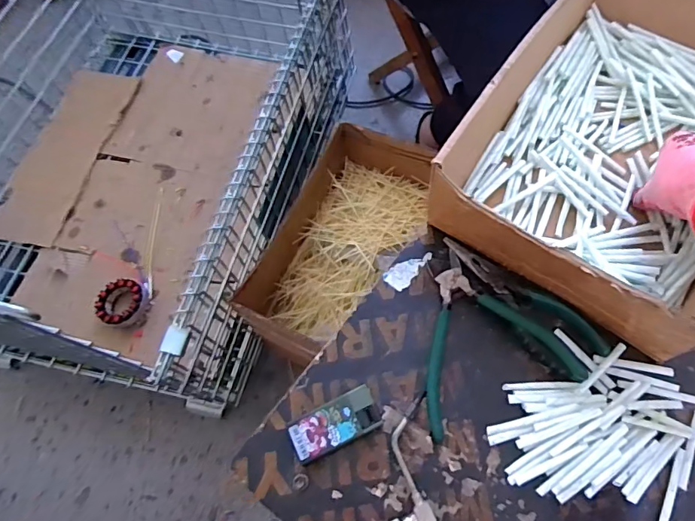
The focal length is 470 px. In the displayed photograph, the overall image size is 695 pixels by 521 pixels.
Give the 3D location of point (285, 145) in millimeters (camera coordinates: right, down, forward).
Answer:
(-103, -199, 843)

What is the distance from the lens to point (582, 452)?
33.8 centimetres

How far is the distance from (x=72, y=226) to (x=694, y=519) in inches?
42.49

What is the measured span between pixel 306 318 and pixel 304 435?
0.450 meters

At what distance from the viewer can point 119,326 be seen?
89.8 cm

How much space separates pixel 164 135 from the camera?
42.42 inches

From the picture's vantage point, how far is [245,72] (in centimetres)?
115.6

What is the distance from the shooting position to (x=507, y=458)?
347 mm

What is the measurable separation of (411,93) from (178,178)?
2.064ft

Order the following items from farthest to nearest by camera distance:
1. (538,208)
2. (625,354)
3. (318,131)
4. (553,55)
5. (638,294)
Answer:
1. (318,131)
2. (553,55)
3. (538,208)
4. (625,354)
5. (638,294)

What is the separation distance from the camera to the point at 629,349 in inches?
14.49

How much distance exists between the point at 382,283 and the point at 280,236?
383mm

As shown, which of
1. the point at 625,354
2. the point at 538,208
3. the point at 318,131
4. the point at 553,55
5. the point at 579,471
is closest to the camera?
the point at 579,471

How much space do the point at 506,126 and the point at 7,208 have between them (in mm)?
1049

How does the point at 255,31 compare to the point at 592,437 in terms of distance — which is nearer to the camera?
the point at 592,437

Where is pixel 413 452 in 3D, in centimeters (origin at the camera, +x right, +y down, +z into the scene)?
(5.2, 14.7, 35.8)

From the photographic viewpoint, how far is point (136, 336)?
0.914m

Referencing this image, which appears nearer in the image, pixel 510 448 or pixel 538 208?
pixel 510 448

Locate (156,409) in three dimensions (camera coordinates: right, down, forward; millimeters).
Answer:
(-368, 294, 975)

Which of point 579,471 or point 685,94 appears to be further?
point 685,94

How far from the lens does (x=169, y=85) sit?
3.680 ft

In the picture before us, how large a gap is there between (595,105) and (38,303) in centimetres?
101.1

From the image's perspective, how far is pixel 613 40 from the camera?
470mm
